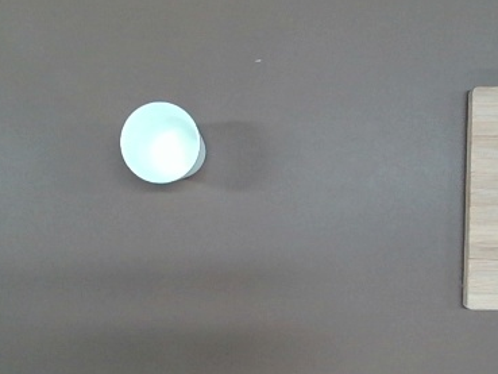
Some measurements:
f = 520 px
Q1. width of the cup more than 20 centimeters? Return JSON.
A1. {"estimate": false}

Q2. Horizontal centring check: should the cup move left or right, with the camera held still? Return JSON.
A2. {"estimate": "right"}

